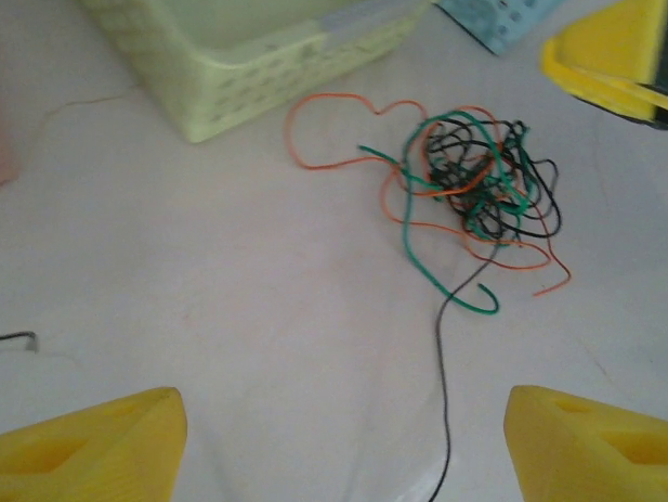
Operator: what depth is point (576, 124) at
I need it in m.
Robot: 0.398 m
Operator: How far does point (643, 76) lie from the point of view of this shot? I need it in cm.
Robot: 15.3 cm
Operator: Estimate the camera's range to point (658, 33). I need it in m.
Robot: 0.149 m
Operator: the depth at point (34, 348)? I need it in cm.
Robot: 18.7 cm
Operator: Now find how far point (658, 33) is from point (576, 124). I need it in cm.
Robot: 27.7 cm
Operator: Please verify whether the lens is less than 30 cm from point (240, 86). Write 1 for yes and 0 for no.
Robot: 1
